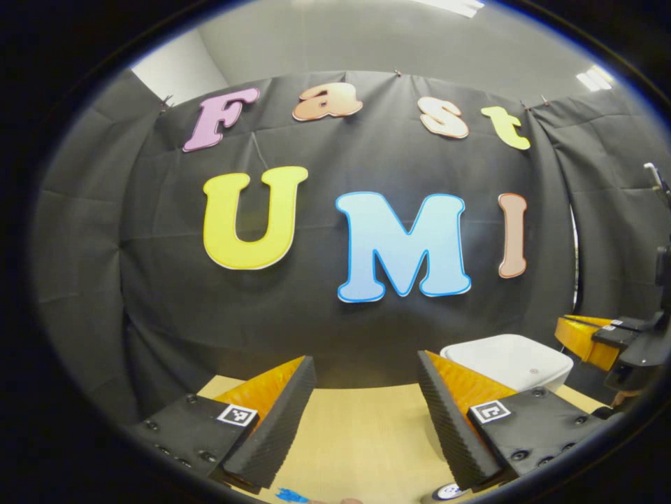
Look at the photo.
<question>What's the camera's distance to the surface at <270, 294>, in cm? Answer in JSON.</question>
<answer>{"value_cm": 53.5}</answer>
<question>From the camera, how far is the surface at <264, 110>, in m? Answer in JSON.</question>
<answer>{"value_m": 0.537}</answer>
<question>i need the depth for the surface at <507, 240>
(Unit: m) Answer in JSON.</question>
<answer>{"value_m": 0.460}</answer>
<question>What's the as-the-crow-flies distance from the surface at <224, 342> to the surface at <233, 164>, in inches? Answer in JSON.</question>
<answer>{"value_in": 22.5}</answer>
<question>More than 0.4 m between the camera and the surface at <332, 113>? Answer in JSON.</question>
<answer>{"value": true}</answer>
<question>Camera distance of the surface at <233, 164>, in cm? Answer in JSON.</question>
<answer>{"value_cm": 53.9}</answer>
